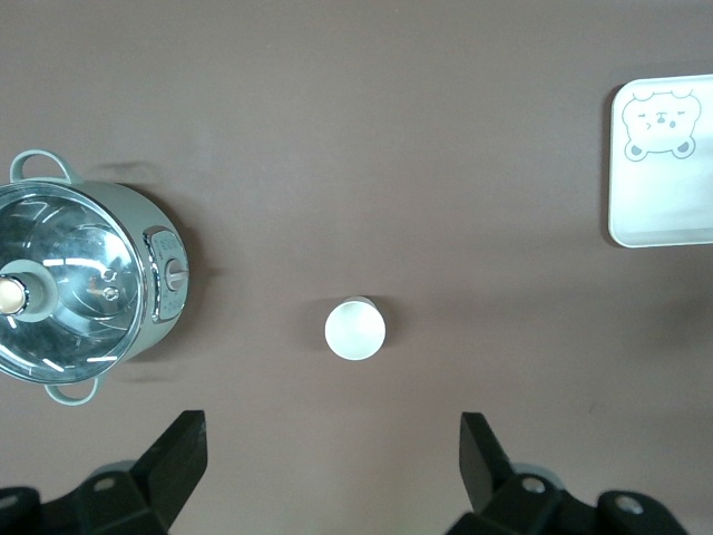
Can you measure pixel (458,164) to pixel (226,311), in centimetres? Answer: It's about 39.4 centimetres.
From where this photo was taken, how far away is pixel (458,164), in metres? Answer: 0.596 metres.
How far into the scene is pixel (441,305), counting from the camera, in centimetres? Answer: The camera is 62.6 centimetres from pixel (441,305).
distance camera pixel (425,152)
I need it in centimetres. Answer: Maybe 59.5 centimetres.
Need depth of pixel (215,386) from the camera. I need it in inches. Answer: About 25.8 inches from the camera.
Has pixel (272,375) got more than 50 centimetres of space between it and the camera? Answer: Yes.
